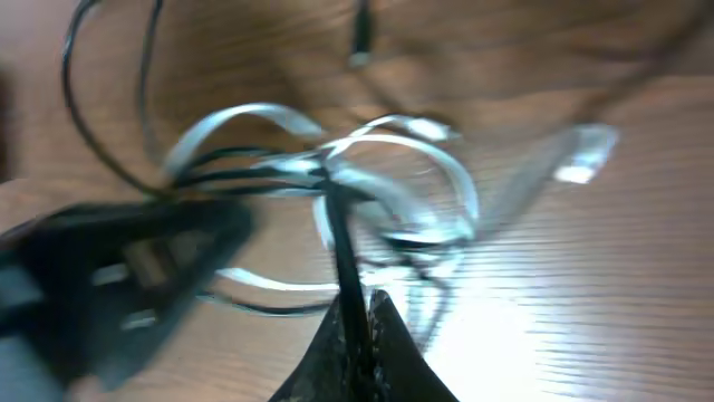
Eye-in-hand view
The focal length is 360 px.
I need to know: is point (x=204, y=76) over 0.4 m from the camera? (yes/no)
No.

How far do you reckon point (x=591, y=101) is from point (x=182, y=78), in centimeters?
About 25.7 cm.

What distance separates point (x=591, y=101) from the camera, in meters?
About 0.173 m.

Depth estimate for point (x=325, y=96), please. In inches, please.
About 8.7 in.

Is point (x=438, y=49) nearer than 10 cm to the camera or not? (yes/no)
No.

